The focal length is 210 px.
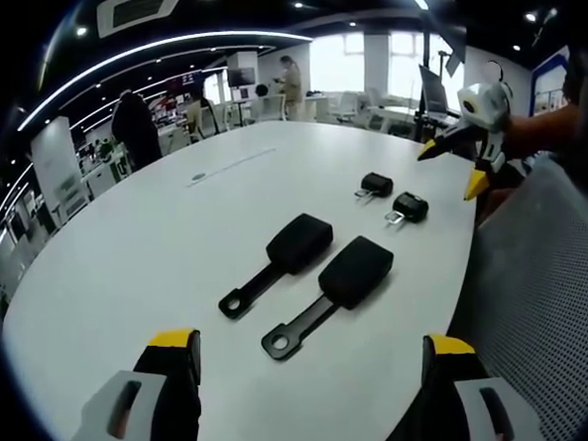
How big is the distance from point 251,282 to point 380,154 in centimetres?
48.7

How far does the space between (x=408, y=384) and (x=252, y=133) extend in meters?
0.914

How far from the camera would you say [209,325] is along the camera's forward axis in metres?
0.185

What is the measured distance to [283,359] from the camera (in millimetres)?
154

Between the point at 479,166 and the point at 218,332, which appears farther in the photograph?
the point at 479,166

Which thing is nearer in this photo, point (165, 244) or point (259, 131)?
point (165, 244)

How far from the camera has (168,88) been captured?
3.579 metres

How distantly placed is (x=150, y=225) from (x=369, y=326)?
0.399m

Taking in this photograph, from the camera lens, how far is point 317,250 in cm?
24.6

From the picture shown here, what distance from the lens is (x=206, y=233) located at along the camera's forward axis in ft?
0.998

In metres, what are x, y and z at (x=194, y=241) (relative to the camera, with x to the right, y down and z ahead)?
(-0.149, 0.030, 0.291)

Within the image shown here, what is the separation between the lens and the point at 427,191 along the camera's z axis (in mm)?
357

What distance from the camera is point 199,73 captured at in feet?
12.608

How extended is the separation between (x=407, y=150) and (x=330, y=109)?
346.4 cm

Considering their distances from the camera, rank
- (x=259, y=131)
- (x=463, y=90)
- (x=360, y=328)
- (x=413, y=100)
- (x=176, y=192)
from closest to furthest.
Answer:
(x=360, y=328)
(x=463, y=90)
(x=176, y=192)
(x=259, y=131)
(x=413, y=100)

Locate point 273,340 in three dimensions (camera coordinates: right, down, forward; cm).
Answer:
(-2.0, 10.6, 16.7)

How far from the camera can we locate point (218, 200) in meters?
0.382

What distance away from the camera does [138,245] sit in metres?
0.296

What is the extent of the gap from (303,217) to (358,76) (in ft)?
13.998

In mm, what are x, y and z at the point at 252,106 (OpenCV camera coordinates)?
(-665, -1752, 2882)

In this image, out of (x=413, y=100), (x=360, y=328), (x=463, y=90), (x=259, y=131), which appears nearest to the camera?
(x=360, y=328)

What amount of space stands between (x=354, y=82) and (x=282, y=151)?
393.8 centimetres

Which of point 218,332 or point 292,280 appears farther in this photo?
point 292,280
